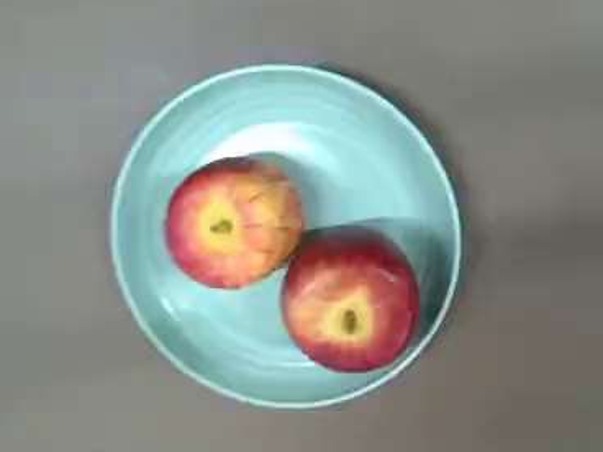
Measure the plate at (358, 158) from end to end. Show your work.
Actual span: about 19.8 cm
Edges: (110, 236), (459, 236)
Span in the image = 459 - 110 = 349 px
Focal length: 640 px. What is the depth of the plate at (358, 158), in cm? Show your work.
Distance = focal length * actual span / span in the image = 640 * 19.8 / 349 = 36.3 cm
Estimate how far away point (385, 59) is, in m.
0.351
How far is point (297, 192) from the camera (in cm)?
34.5
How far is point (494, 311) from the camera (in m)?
0.384
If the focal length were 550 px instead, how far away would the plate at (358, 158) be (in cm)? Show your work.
Distance = focal length * actual span / span in the image = 550 * 19.8 / 349 = 31.2 cm
